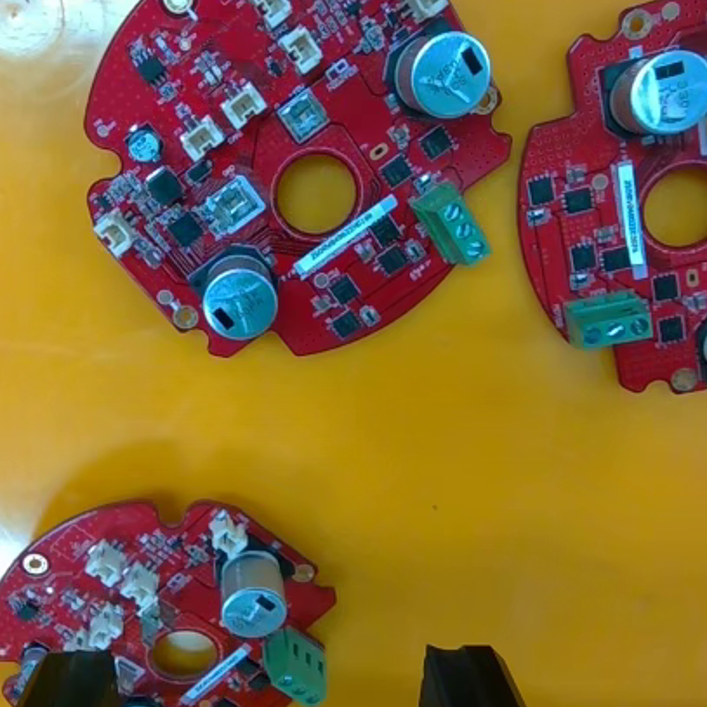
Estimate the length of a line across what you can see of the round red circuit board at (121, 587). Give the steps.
True span: about 7.1 cm
Edge pixels: (31, 544), (262, 654)
Span in the image = sqrt((262 - 31)^2 + (654 - 544)^2) = 256 px
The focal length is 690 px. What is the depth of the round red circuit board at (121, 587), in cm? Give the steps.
Depth = focal length * true span / span in the image = 690 * 7.1 / 256 = 19.1 cm
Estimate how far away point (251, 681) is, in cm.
19.5
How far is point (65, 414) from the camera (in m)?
0.179
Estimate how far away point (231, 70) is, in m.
0.144
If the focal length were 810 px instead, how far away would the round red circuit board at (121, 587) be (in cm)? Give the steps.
Depth = focal length * true span / span in the image = 810 * 7.1 / 256 = 22.5 cm
